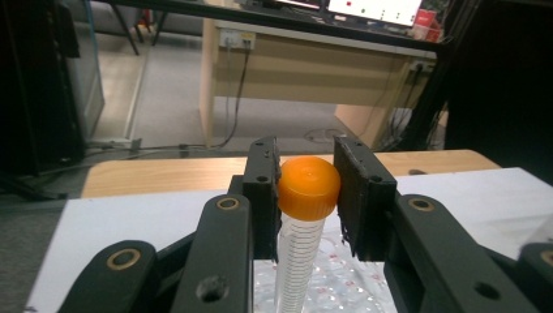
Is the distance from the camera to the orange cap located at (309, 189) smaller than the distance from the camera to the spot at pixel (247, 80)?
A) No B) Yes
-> B
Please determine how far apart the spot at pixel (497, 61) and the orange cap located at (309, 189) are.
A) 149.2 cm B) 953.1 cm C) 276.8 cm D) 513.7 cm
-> A
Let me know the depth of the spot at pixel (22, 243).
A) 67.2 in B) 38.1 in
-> B
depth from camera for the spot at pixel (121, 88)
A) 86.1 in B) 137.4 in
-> A
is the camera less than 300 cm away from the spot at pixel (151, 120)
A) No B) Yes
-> B
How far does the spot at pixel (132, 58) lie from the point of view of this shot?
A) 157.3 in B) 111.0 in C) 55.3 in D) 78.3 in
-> B
